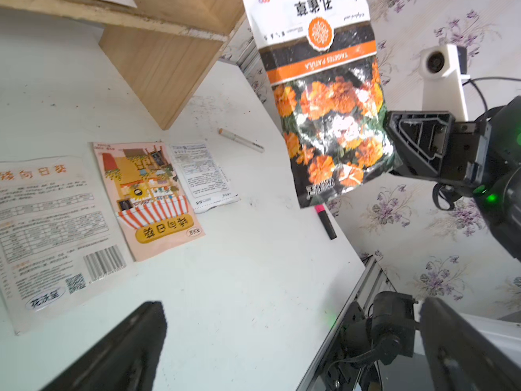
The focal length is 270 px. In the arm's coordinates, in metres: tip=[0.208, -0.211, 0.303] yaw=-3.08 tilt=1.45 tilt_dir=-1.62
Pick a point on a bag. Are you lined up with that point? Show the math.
Bag: at (307, 11)
Spot straight below the gripper: below the image
Gap right in the image ≈ -0.035 m
Gap up in the image ≈ 0.175 m
Image right, in the arm's axes = (cos(yaw), sin(yaw)) = (cos(-3.08), sin(-3.08)) = (-0.998, -0.062)
Image up, in the arm's axes = (-sin(yaw), cos(yaw)) = (0.062, -0.998)
Move = gap right × image right + gap up × image up = -0.035 × (-0.998, -0.062) + 0.175 × (0.062, -0.998) = (0.046, -0.172) m
Target = tip + move = (0.208, -0.211) + (0.046, -0.172) = (0.254, -0.383) m
Distance to move = √(0.046² + (-0.172)²) = 0.178 m
Lined up (within 0.02 m)? 0.178 ≥ 0.02, so no
